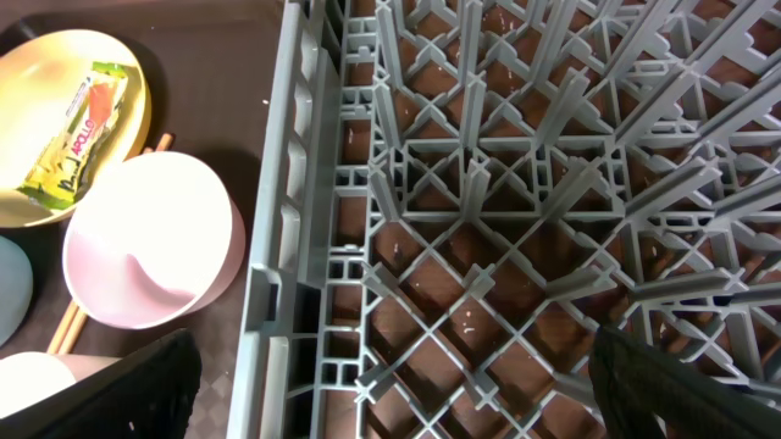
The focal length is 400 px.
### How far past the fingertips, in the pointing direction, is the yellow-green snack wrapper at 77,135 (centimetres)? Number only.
25.3

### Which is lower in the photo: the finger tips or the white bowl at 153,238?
the finger tips

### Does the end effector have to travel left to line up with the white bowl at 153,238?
yes

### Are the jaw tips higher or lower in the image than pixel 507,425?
higher

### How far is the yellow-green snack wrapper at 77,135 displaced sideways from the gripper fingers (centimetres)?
left: 26.0

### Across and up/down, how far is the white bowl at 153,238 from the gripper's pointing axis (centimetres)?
left: 17.9; down: 6.8

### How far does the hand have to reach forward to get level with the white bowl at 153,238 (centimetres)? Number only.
19.3

